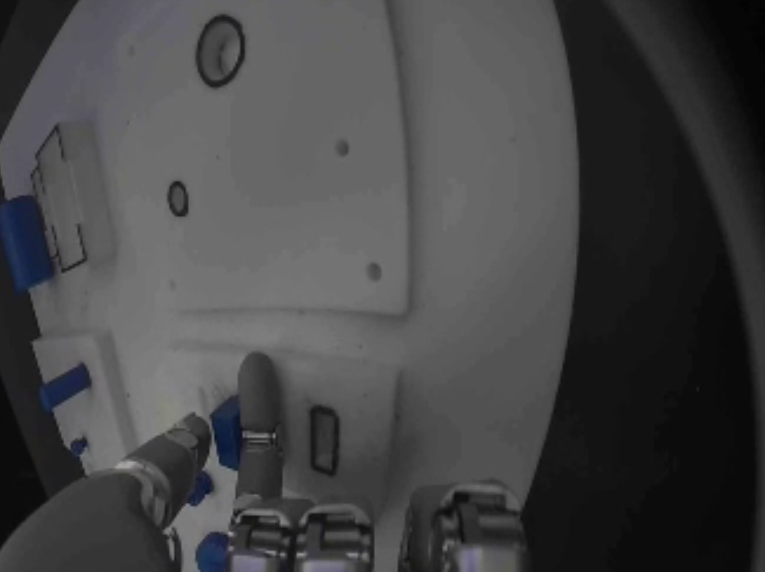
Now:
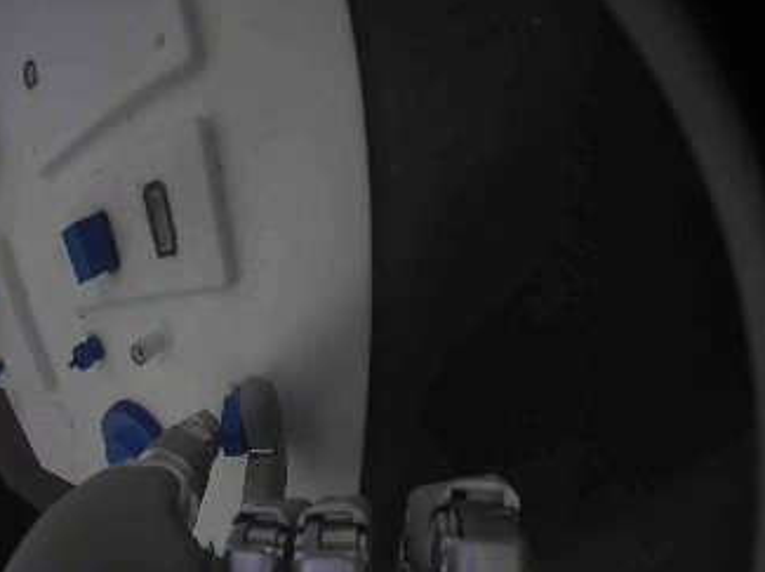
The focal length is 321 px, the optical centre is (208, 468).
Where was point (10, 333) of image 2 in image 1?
[104, 425]
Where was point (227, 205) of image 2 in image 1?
[391, 453]
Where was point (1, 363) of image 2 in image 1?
[84, 441]
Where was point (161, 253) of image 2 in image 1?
[315, 468]
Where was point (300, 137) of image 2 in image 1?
[478, 433]
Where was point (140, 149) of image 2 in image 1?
[317, 369]
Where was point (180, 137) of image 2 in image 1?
[368, 387]
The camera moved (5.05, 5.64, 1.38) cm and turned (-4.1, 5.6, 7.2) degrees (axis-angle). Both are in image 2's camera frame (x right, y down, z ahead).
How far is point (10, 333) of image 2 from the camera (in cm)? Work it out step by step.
In image 1: (104, 425)
Lens distortion: too large to triangulate
Depth by eye ≈ 22.6 cm
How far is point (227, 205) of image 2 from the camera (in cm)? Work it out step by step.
In image 1: (391, 453)
Lens distortion: too large to triangulate
Depth by eye ≈ 10.3 cm
